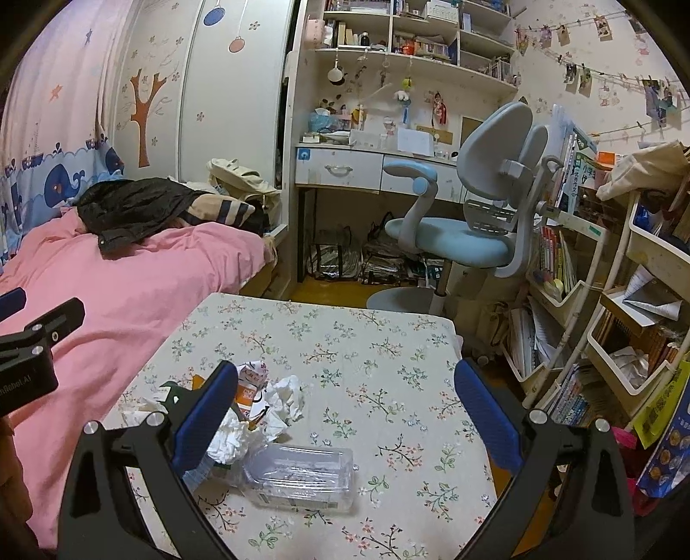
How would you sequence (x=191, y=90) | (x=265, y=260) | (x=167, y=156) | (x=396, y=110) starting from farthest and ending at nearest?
(x=396, y=110) → (x=167, y=156) → (x=191, y=90) → (x=265, y=260)

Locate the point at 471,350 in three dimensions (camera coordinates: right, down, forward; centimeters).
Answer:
(53.7, 25.8, 101.7)

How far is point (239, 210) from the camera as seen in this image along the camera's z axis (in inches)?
32.25

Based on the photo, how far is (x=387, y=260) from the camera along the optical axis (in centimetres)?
158.5

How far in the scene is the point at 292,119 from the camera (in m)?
0.99

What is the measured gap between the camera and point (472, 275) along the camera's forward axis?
106.4 cm

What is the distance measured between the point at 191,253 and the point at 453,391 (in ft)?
2.23

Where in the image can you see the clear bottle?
(302, 476)

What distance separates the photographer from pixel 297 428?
286mm

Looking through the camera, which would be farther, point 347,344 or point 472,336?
point 472,336

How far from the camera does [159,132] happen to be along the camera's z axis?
1.01 metres

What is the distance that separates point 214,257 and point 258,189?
0.50 metres

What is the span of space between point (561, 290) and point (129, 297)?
111.6 centimetres

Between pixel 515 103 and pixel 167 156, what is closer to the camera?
pixel 515 103

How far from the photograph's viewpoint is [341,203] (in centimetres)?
170.1

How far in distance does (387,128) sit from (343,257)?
90.2 centimetres

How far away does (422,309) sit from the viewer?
102.9 cm

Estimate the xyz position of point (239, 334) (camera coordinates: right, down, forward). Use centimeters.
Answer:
(-18.2, 7.9, 43.1)
